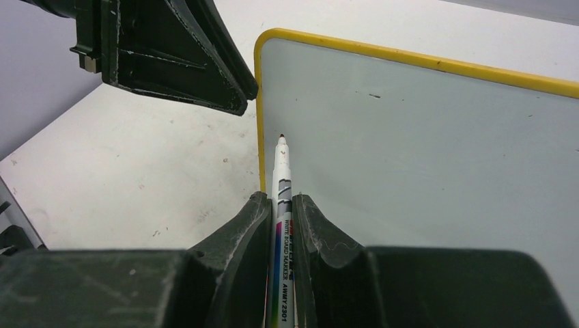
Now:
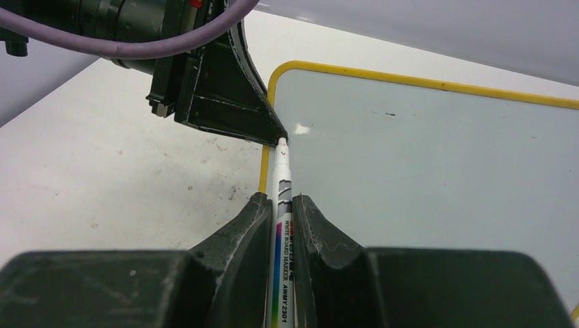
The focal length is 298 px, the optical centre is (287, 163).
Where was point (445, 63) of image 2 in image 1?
[548, 30]
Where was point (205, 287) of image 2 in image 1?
on the gripper
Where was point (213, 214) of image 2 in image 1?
[242, 188]
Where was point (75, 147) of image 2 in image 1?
[137, 115]
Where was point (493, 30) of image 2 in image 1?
out of view
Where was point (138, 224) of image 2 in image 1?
[176, 190]
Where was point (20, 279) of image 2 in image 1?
on the gripper
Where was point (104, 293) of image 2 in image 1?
on the gripper
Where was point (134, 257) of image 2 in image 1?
on the gripper
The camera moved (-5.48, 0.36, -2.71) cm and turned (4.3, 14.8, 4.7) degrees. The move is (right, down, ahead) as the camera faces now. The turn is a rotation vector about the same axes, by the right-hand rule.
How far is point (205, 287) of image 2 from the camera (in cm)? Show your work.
In image 1: it moves with the camera, so can't triangulate
Estimated depth ~ 4.1 cm
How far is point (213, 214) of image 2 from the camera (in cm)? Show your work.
In image 1: (242, 188)
Lens distortion: small
With the camera's turn undone = (242, 188) rotated by (-4.3, -14.8, -4.7) degrees = (161, 221)
Shift in x = 161 - 213 = -52 px
Pixels from centre = 161 - 287 = -126 px
Depth = (focal length * move right - pixels from centre * move ahead) / shift = (298 * (-5.48) - (-126) * (-2.71)) / (-52) = (-1633.04 - 341.46) / (-52) = -1974.5 / (-52) = 38.0 cm
